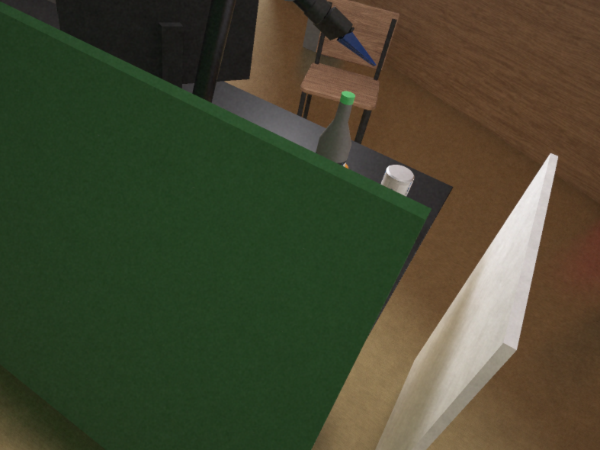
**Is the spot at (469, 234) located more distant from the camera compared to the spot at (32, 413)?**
Yes

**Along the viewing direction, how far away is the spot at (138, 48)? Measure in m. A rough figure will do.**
1.1 m

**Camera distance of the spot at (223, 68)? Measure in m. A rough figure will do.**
1.3 m

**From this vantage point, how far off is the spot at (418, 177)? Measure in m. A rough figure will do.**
1.3 m

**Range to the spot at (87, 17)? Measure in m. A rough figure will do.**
1.0 m

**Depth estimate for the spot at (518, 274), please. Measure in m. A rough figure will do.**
0.8 m

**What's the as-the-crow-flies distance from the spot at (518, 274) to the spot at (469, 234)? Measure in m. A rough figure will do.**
1.8 m

